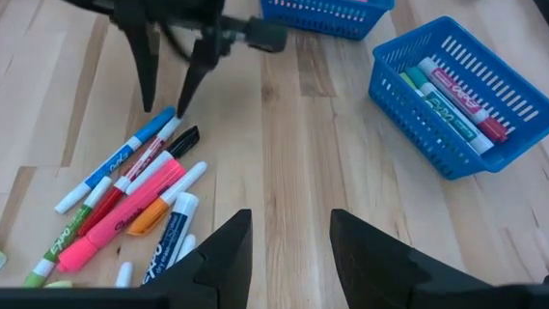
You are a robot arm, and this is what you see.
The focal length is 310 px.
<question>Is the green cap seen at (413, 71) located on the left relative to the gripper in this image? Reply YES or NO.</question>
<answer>NO.</answer>
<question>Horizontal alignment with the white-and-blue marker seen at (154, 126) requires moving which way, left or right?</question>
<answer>left</answer>
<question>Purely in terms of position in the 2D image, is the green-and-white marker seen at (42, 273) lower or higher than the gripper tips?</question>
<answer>Lower.</answer>
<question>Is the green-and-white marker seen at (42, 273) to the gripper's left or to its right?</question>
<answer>left</answer>
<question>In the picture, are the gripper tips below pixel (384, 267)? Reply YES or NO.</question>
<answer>NO.</answer>
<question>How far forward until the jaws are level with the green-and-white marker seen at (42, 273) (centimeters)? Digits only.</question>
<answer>9.4</answer>
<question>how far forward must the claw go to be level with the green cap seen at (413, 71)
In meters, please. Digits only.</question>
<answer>0.273</answer>
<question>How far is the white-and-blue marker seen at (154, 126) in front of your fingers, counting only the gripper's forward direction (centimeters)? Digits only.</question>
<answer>19.8</answer>
